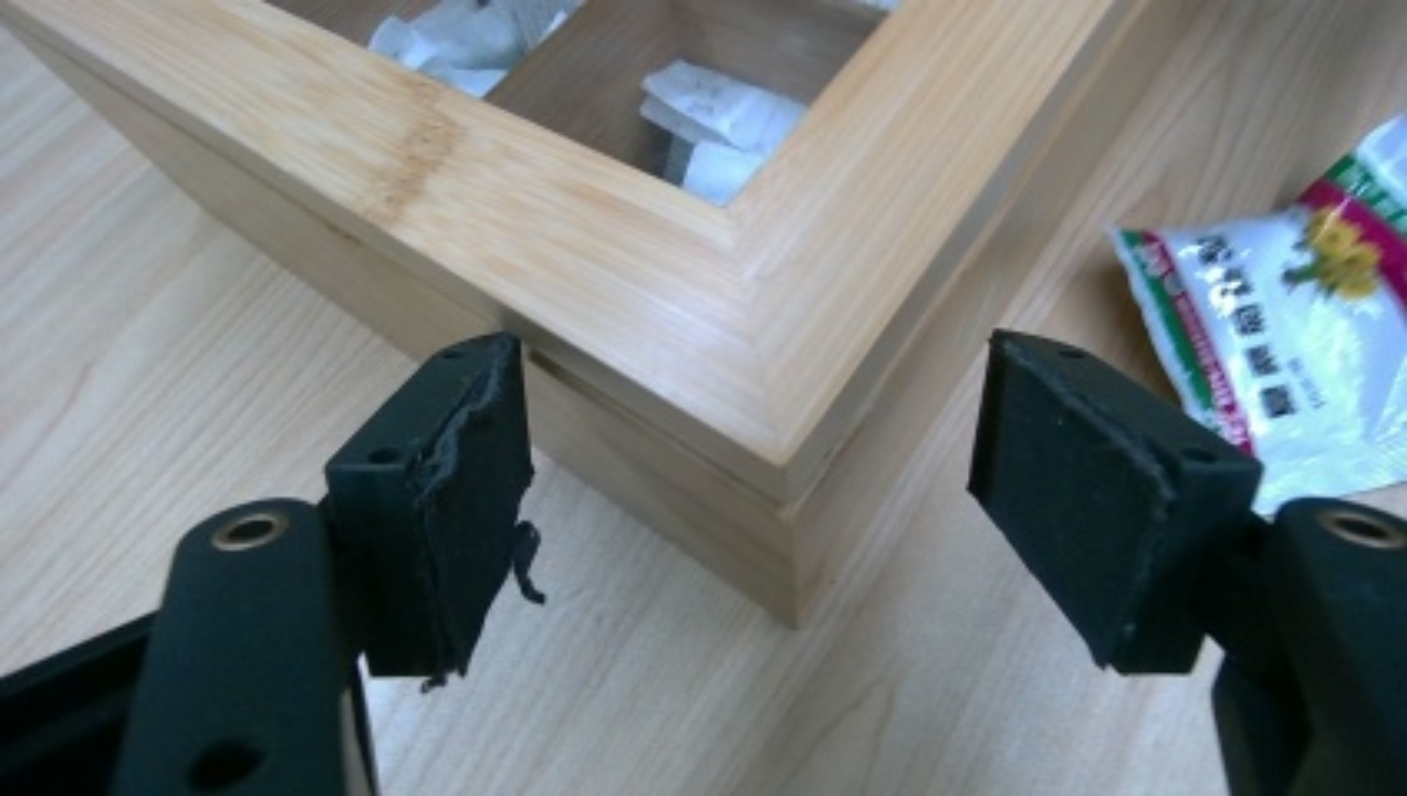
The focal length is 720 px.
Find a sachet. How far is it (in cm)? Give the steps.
Location: (1279, 316)
Edges: (1272, 217), (1378, 486)
Apparent span = √((1378 − 1272)² + (486 − 217)²) = 289 px
Real span ≈ 6.1 cm
Distance from the camera = focal length × real span ÷ apparent span = 720 × 6.1 ÷ 289 = 15.2 cm
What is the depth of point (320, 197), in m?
0.108
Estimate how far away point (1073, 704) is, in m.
0.136
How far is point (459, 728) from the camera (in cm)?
14.9
